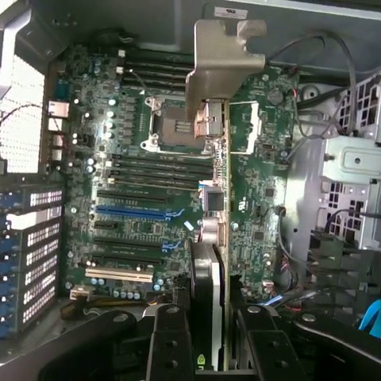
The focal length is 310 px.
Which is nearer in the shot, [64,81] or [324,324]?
[324,324]

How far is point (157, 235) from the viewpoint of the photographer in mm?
407

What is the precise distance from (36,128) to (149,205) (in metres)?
0.159

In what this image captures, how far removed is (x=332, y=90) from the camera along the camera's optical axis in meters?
0.419

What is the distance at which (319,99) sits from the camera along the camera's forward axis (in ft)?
1.377

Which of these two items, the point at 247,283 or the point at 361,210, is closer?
the point at 361,210

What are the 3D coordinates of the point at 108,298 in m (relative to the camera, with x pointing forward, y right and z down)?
(0.401, -0.106, 0.139)

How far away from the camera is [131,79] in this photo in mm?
394

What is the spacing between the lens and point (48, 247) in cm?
36.5

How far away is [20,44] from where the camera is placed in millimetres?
278

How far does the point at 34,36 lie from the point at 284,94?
0.291m

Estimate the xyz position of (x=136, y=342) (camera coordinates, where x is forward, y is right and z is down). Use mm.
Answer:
(95, -17, 47)

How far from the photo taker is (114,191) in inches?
15.71

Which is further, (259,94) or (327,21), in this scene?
(259,94)

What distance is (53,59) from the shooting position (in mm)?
364

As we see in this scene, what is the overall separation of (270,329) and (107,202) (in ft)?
1.096

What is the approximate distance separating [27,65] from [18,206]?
14.4cm

